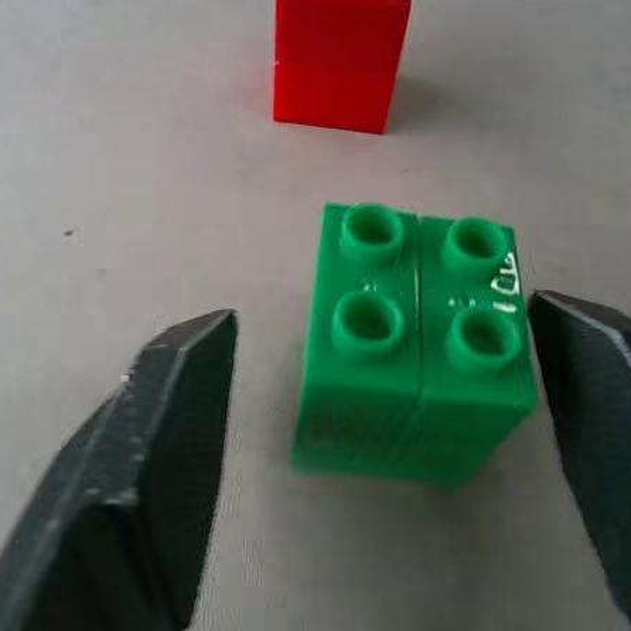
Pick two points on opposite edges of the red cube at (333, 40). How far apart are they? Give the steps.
True size: about 3.0 cm
Edge pixels: (276, 39), (402, 42)
Size in pixels = sqrt((402 - 276)^2 + (42 - 39)^2) = 126 px
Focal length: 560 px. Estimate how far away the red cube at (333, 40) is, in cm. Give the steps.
Distance = focal length * true size / size in pixels = 560 * 3.0 / 126 = 13.3 cm
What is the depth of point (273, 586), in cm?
8.8
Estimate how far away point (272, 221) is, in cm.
13.3
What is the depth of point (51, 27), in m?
0.167
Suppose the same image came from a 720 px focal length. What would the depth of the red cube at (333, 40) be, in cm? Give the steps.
Distance = focal length * true size / size in pixels = 720 * 3.0 / 126 = 17.1 cm
